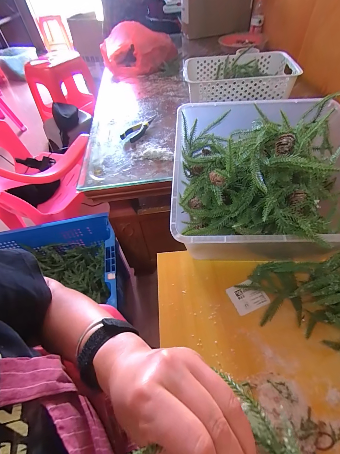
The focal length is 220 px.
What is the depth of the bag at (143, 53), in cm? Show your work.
Opposite edges: (100, 50), (177, 51)
Actual span across the line of sight ≈ 34.8 cm
Span in the image = √((177 − 100)² + (51 − 50)²) = 77 px
Depth = focal length × actual span ÷ span in the image = 220 × 34.8 ÷ 77 = 99.4 cm
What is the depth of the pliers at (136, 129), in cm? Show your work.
Opposite edges: (121, 140), (156, 114)
Actual span across the line of sight ≈ 13.2 cm
Span in the image = √((156 − 121)² + (140 − 114)²) = 44 px
Depth = focal length × actual span ÷ span in the image = 220 × 13.2 ÷ 44 = 66.0 cm
